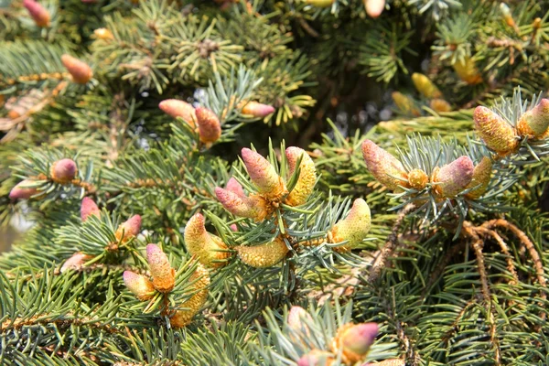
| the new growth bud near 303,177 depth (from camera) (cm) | 31 |
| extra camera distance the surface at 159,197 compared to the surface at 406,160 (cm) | 8 |
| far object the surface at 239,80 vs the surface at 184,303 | surface at 239,80 |
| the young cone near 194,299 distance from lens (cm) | 33 |
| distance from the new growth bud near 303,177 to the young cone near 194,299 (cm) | 7 |
